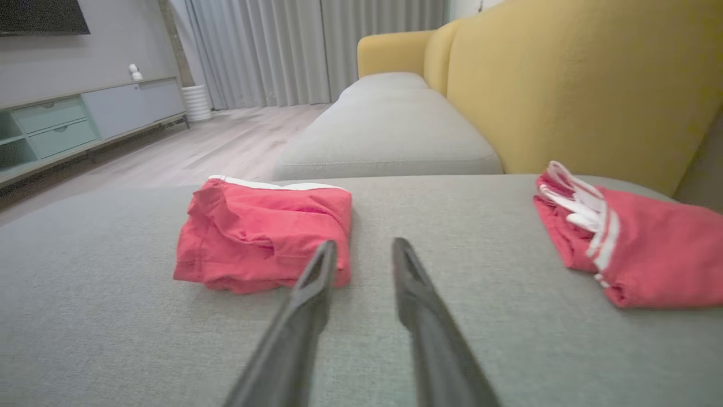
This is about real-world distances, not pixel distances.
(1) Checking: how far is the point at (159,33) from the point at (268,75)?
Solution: 1.20 meters
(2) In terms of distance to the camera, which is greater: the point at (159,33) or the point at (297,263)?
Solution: The point at (159,33)
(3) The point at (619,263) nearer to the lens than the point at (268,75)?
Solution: Yes
